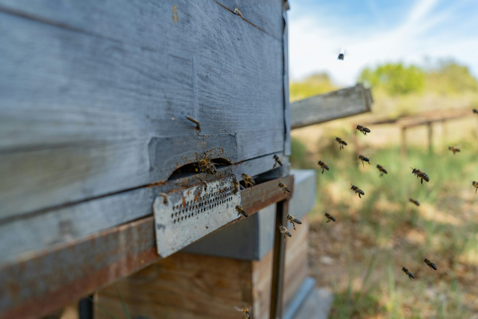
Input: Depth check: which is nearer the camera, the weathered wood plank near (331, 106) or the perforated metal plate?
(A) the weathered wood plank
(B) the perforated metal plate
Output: (B)
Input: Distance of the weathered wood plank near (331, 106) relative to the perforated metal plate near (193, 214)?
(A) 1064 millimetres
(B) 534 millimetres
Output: (B)
